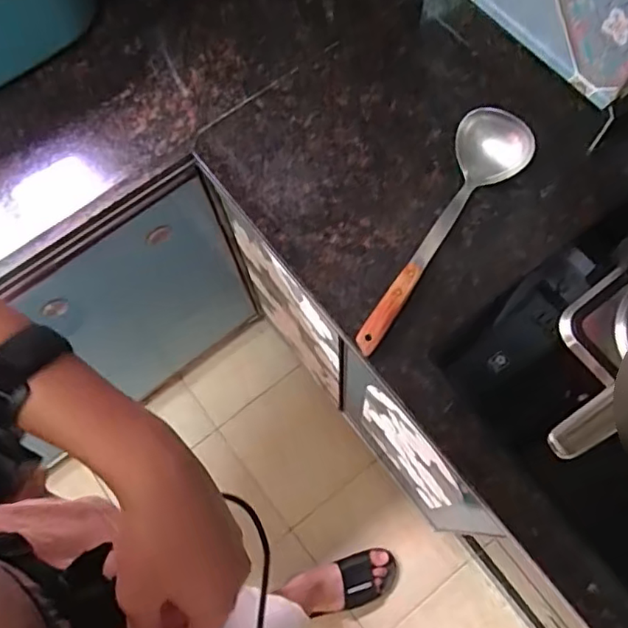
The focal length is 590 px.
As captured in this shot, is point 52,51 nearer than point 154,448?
No

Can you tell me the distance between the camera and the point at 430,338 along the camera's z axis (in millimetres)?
671

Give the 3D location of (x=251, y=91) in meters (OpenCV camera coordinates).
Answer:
(-0.084, -0.301, 0.793)

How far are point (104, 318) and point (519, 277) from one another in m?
1.198

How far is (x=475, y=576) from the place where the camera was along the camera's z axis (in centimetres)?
126.5

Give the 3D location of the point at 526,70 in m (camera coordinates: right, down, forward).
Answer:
(0.274, -0.314, 0.756)

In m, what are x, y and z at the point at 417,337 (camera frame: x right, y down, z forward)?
(0.119, 0.027, 0.673)

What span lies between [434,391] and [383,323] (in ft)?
0.309

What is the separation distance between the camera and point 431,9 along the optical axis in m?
0.805

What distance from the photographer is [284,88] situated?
0.794 metres

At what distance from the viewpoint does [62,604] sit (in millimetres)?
385

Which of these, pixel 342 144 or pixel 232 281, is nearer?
pixel 342 144

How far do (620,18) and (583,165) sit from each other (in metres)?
0.172

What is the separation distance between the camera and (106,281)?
1554mm

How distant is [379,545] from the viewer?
1.293m

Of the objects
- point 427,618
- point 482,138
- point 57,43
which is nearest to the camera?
point 482,138

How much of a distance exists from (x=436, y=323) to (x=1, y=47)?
654mm

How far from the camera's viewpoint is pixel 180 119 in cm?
78.5

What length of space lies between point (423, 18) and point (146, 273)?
993mm

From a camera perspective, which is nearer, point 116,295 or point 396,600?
point 396,600

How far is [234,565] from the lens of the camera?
0.365m

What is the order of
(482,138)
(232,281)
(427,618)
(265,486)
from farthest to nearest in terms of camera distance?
1. (232,281)
2. (265,486)
3. (427,618)
4. (482,138)

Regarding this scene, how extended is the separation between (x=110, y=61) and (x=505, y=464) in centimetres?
73.9
